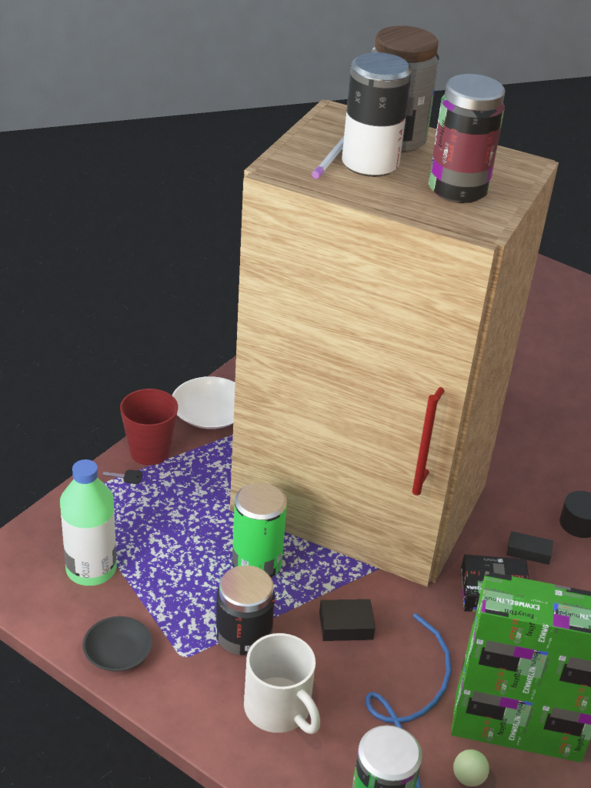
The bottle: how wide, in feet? Around 0.2 feet
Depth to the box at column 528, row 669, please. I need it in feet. Around 4.2 feet
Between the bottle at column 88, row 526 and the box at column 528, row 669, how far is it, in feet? Around 1.8 feet
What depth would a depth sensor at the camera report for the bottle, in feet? Around 4.8 feet
